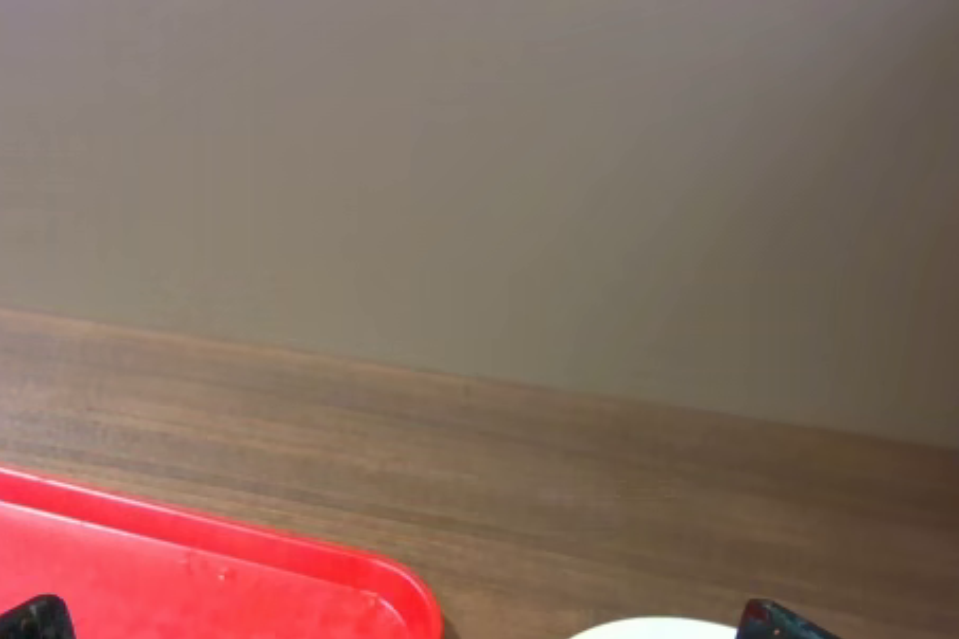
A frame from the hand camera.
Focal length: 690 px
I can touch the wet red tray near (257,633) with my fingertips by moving 7.2 cm left, 17.8 cm down and 17.7 cm forward.
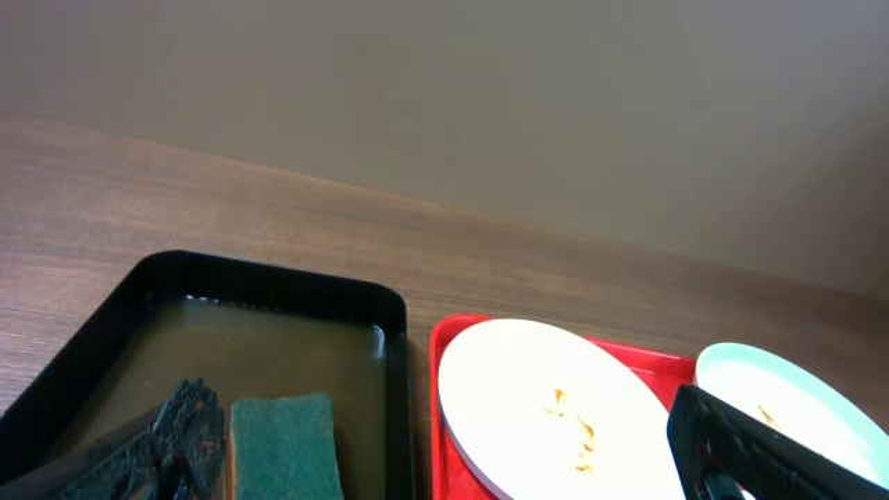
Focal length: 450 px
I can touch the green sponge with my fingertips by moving 8.1 cm left, 11.9 cm down and 8.8 cm forward.
